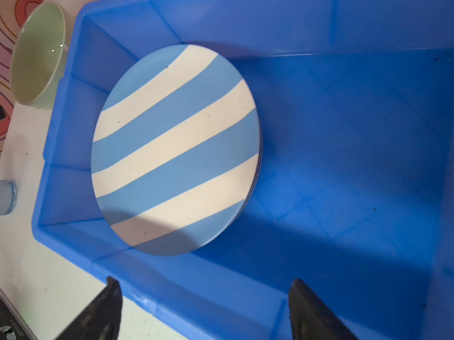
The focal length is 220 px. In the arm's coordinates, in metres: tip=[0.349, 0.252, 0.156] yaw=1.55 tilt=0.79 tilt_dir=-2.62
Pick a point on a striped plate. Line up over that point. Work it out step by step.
Striped plate: at (175, 160)
Where the gripper would land: (268, 244)
Error right in the picture: about -0.080 m
Error up in the picture: about 0.078 m
Picture right, in the arm's axes = (cos(yaw), sin(yaw)) = (cos(1.55), sin(1.55)) = (0.021, 1.000)
Picture up, in the arm's axes = (-sin(yaw), cos(yaw)) = (-1.000, 0.021)
Move = error right * picture right + error up * picture up = -0.080 * (0.021, 1.000) + 0.078 * (-1.000, 0.021) = (-0.080, -0.078) m
Goal = tip + move = (0.349, 0.252) + (-0.080, -0.078) = (0.269, 0.174) m
Length of the move = sqrt((-0.080)^2 + (-0.078)^2) = 0.112 m
Already lined up (within 0.02 m)? 0.112 >= 0.02, so no
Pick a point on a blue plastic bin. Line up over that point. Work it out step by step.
Blue plastic bin: at (383, 62)
Where the gripper would land: (268, 244)
Error right in the picture: about 0.107 m
Error up in the picture: about 0.145 m
Picture right, in the arm's axes = (cos(yaw), sin(yaw)) = (cos(1.55), sin(1.55)) = (0.021, 1.000)
Picture up, in the arm's axes = (-sin(yaw), cos(yaw)) = (-1.000, 0.021)
Move = error right * picture right + error up * picture up = 0.107 * (0.021, 1.000) + 0.145 * (-1.000, 0.021) = (-0.143, 0.110) m
Goal = tip + move = (0.349, 0.252) + (-0.143, 0.110) = (0.206, 0.362) m
Length of the move = sqrt((-0.143)^2 + 0.110^2) = 0.180 m
Already lined up (within 0.02 m)? 0.180 >= 0.02, so no
